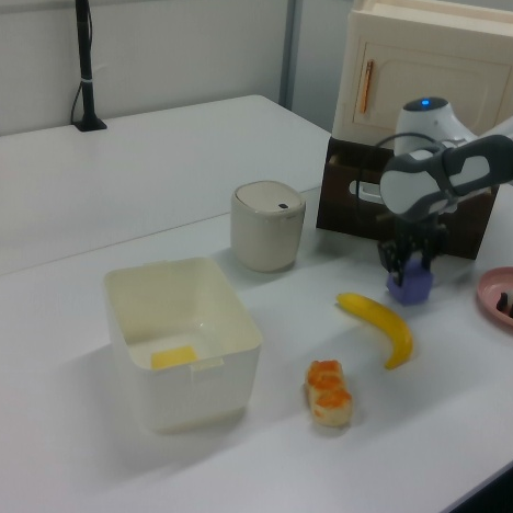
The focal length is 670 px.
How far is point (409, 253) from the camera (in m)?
1.188
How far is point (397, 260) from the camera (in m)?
1.221
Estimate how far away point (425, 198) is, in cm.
93.2
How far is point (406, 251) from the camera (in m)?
1.188
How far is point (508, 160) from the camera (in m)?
0.803
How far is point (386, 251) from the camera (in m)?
1.169
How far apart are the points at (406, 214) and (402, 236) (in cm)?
19.6
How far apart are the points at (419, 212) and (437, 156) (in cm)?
9.9
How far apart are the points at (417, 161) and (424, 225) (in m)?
0.224
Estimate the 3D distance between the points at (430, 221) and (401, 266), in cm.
11.0
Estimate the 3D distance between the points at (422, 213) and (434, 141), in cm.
13.1
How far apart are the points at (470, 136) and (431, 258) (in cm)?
29.0
